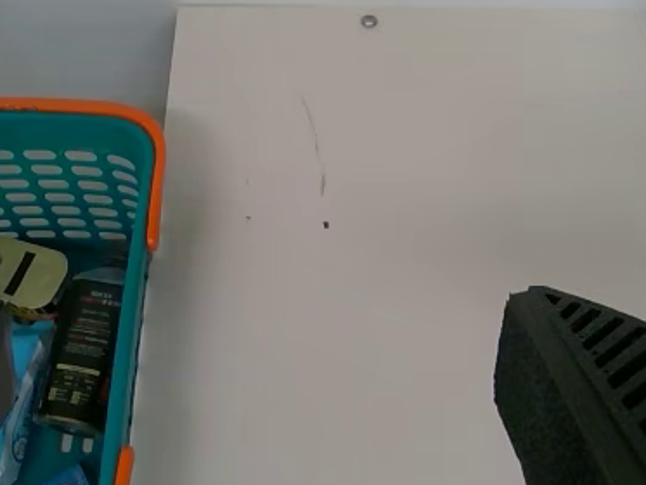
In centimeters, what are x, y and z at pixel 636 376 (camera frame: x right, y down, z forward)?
(4.1, 1.8, 9.0)

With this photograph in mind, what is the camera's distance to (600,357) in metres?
0.096

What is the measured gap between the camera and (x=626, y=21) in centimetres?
60.3

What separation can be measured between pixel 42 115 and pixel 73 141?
30 millimetres

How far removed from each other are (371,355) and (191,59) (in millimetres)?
294

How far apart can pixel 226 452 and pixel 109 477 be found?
0.286ft

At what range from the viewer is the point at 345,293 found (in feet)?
1.562

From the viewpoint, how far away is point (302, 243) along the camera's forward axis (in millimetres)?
493

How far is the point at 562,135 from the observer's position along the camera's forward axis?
54.4 centimetres

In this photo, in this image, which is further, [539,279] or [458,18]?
[458,18]

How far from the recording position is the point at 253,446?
42.6 cm

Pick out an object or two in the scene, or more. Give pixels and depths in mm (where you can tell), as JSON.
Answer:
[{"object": "greenish tin", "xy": [12, 271], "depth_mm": 579}, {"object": "wet wipes pack", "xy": [12, 416]}, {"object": "dark can", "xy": [80, 352], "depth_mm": 527}]

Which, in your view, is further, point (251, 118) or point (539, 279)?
point (251, 118)

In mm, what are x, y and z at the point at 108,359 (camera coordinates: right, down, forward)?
(-170, 92, 526)

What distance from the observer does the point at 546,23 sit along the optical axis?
23.58 inches

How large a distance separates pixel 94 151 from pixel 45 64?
7.31 inches

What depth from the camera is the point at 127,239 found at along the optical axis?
2.032ft

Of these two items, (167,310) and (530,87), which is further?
(530,87)
